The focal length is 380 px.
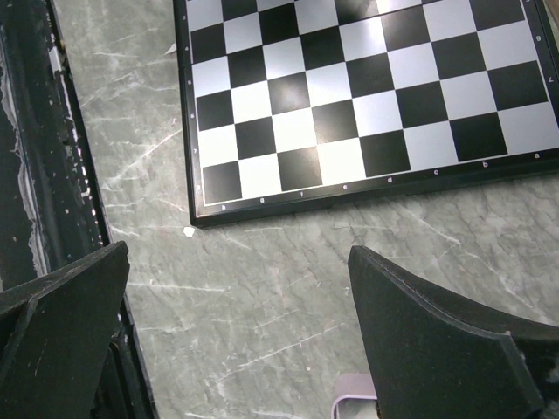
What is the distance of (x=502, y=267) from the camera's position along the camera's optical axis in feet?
0.895

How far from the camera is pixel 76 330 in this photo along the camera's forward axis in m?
0.103

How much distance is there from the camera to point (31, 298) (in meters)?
0.085

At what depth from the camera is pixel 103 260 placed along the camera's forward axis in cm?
12.2

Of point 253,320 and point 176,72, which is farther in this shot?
point 176,72

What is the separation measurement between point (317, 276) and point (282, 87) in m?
0.152

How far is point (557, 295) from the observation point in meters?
0.264

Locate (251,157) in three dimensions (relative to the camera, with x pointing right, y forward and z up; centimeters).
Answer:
(-2.3, 30.2, 4.1)

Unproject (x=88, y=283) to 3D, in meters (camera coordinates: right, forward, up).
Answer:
(-0.058, 0.111, -0.022)

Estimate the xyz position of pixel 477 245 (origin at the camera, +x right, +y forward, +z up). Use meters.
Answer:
(0.139, 0.278, -0.026)

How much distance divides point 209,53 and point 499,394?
324 mm

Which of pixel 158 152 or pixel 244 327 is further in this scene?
pixel 158 152

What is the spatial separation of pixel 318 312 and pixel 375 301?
0.178 metres

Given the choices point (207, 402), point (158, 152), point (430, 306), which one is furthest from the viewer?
point (158, 152)

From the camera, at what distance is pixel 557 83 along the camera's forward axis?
27.0 cm

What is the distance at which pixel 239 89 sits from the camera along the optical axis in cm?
31.3

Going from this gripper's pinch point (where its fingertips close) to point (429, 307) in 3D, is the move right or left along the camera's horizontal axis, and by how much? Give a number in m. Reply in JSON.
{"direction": "right", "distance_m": 0.051}

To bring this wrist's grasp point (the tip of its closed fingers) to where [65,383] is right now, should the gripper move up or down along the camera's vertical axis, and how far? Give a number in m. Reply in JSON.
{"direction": "down", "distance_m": 0.029}

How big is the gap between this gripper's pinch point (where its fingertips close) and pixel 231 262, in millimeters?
164

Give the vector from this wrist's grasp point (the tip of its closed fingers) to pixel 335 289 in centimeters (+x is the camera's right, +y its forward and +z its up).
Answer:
(5.9, 14.2, -4.2)

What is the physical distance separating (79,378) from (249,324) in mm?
201

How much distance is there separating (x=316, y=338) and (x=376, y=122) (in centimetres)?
16.7

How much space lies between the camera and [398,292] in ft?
0.328

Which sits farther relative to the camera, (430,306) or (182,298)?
(182,298)

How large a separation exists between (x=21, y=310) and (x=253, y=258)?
230 mm

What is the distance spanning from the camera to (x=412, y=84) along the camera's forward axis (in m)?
0.288

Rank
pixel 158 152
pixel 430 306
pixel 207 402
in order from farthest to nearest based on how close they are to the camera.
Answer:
pixel 158 152 > pixel 207 402 > pixel 430 306
